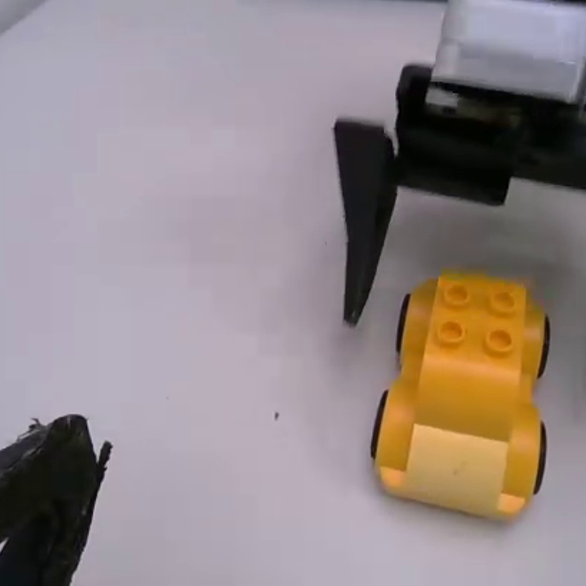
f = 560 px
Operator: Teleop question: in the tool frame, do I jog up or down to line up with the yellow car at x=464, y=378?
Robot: Down
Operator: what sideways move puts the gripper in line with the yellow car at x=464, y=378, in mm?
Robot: 34mm to the right
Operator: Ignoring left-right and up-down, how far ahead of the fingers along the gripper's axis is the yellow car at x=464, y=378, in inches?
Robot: Approximately 3.1in
